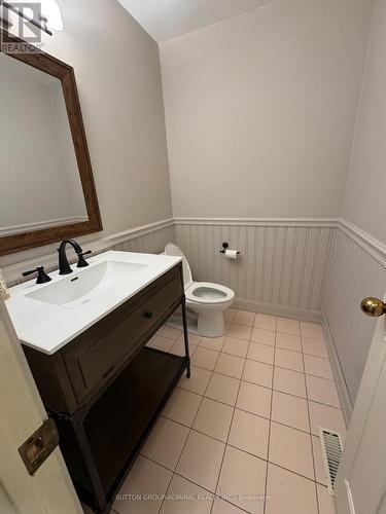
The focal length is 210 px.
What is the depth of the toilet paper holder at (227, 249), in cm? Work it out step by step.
Edge pixels: (221, 244), (237, 257)
Actual span ~ 19.3 cm
Apparent span = sqrt((237 - 221)**2 + (257 - 244)**2) = 21 px
Depth = focal length * actual span / apparent span = 210 * 19.3 / 21 = 193.0 cm
